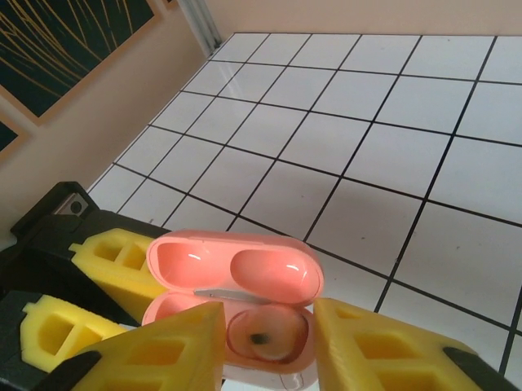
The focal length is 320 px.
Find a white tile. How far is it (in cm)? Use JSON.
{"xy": [425, 103], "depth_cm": 42.7}
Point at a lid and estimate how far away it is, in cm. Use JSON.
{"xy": [276, 269], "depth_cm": 9.9}
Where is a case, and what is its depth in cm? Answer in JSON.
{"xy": [245, 272], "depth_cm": 10.3}
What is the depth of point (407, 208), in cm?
35.1
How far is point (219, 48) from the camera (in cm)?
70.9
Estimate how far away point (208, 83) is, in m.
0.641
